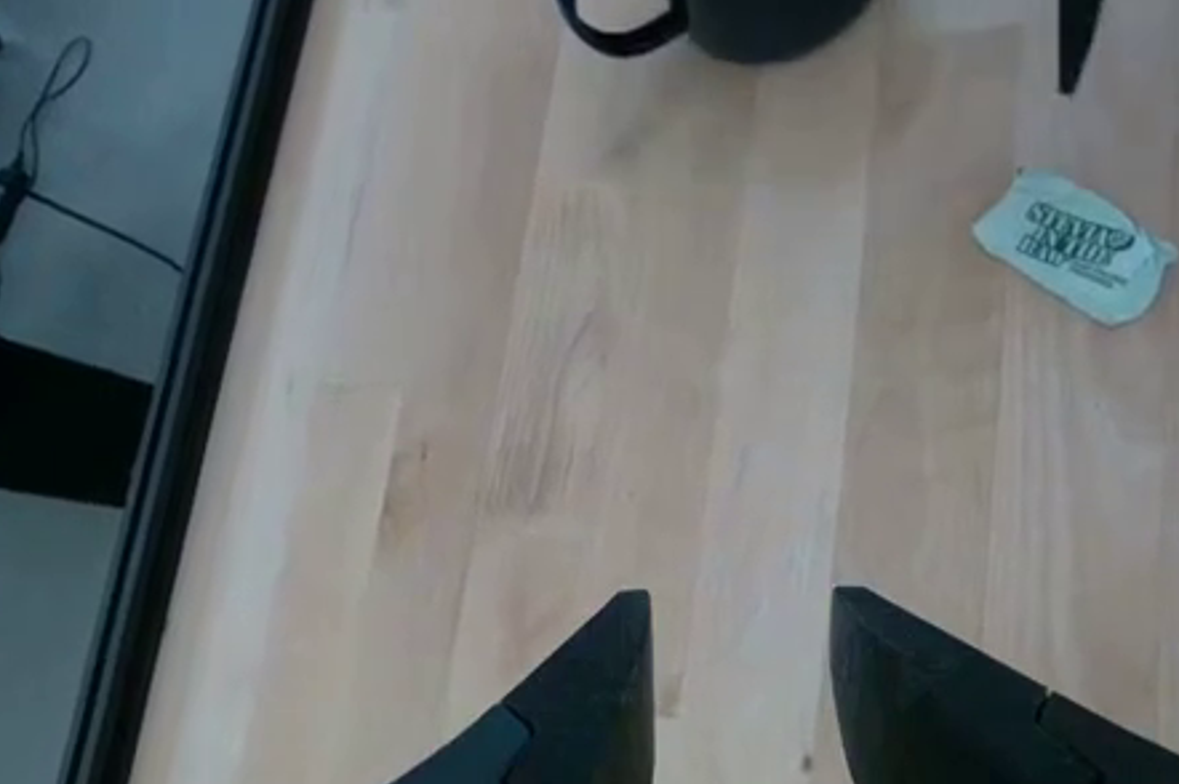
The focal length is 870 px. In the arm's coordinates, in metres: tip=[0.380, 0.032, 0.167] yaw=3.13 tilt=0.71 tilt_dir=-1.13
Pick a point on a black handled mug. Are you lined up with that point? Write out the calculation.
Black handled mug: at (758, 17)
Spot straight below the gripper: (892, 674)
Gap right in the picture ≈ -0.028 m
Gap up in the picture ≈ 0.241 m
Picture right, in the arm's axes = (cos(yaw), sin(yaw)) = (cos(3.13), sin(3.13)) = (-1.000, 0.012)
Picture up, in the arm's axes = (-sin(yaw), cos(yaw)) = (-0.012, -1.000)
Move = gap right * picture right + gap up * picture up = -0.028 * (-1.000, 0.012) + 0.241 * (-0.012, -1.000) = (0.025, -0.241) m
Goal = tip + move = (0.380, 0.032) + (0.025, -0.241) = (0.405, -0.209) m
Length of the move = sqrt(0.025^2 + (-0.241)^2) = 0.242 m
Lined up (within 0.02 m)? 0.242 >= 0.02, so no
